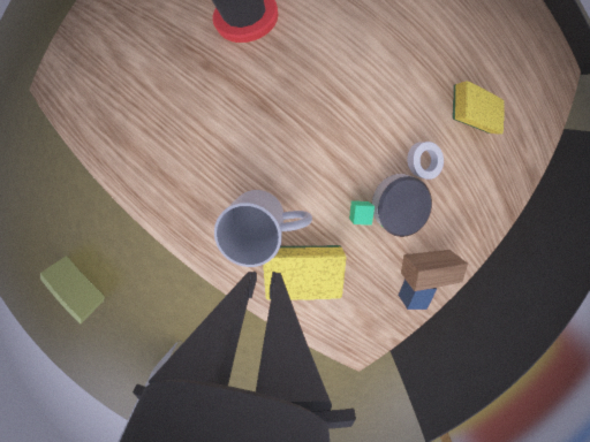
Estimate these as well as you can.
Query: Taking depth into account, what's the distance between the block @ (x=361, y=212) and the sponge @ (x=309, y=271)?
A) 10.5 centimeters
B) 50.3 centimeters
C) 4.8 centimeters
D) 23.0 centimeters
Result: A
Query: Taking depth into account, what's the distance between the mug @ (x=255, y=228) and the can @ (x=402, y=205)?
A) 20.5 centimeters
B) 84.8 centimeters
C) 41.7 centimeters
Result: A
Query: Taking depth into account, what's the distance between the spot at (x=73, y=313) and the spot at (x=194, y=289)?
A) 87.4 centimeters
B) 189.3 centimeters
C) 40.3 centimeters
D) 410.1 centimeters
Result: A
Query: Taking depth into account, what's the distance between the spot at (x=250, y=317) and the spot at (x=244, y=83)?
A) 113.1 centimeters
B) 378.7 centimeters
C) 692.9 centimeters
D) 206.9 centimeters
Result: A
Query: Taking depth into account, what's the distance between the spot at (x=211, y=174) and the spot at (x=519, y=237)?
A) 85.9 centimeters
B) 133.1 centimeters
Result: A
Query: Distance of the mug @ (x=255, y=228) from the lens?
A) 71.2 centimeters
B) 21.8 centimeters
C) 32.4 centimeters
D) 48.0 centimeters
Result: C
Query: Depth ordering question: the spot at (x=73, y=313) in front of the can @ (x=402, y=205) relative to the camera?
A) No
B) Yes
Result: A
